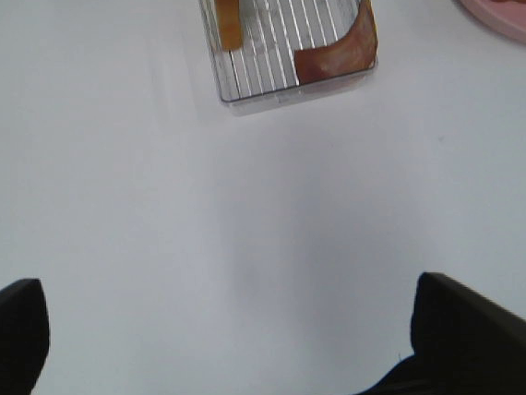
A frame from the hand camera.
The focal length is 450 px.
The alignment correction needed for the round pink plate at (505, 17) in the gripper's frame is 24 centimeters right and 7 centimeters up.
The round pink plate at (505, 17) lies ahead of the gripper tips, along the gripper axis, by 31 centimeters.
